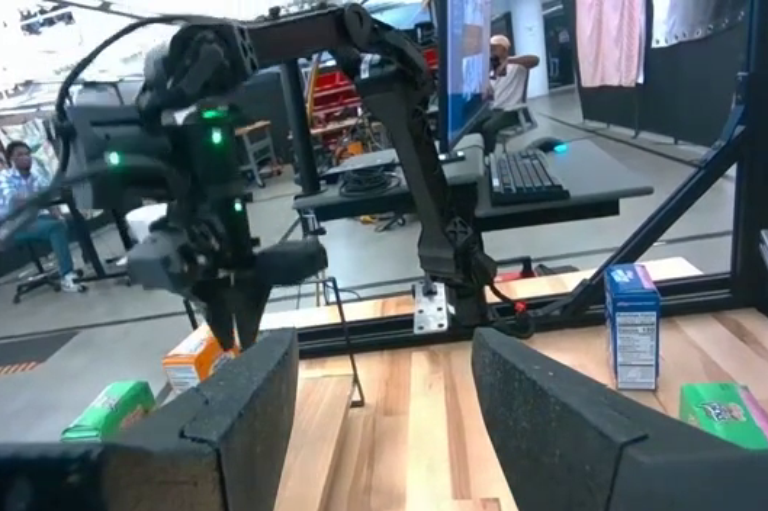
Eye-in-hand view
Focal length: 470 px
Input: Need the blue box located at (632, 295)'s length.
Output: About 5.4 inches, I think.
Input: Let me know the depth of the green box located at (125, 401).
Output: I'd say 16.4 inches.
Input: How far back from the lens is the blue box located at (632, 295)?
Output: Roughly 19.0 inches from the viewpoint.
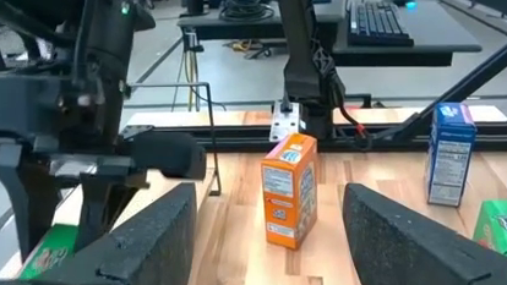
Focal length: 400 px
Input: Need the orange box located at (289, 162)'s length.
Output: About 5.4 inches, I think.
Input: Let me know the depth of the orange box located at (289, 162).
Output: I'd say 17.4 inches.
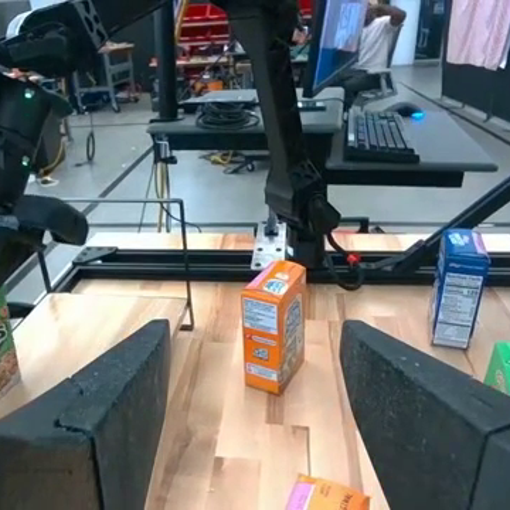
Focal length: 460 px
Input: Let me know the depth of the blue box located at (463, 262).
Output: I'd say 19.3 inches.
